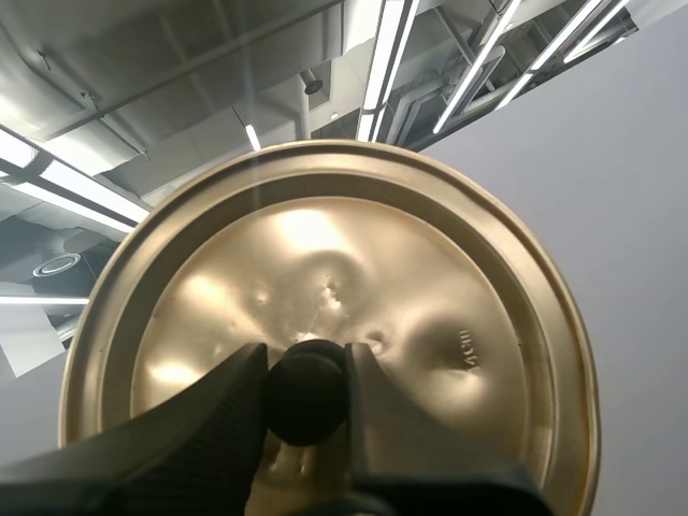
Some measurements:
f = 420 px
How far back from the lens is point (123, 68) (m)? No need to be exact.
around 1.8 m
What's the depth to point (68, 59) (m)? No need to be exact.
around 1.6 m
does point (445, 39) sit further than 1.3 m away from the lens
yes
